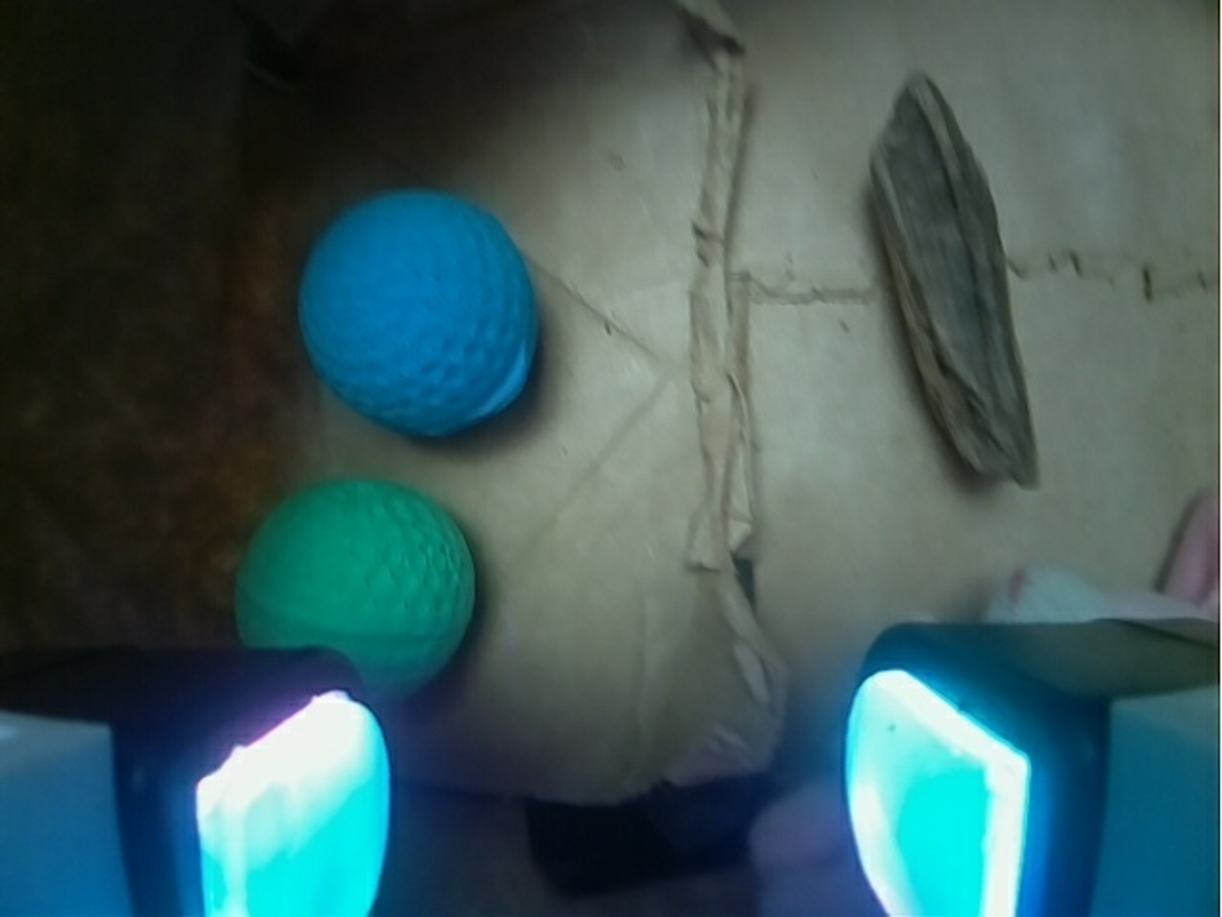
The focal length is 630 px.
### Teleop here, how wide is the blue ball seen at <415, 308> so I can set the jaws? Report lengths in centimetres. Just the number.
3.9

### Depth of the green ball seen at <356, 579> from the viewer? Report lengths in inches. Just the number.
3.9

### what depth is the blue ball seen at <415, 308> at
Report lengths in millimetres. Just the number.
96

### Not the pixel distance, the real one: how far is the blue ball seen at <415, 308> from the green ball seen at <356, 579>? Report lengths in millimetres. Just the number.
44

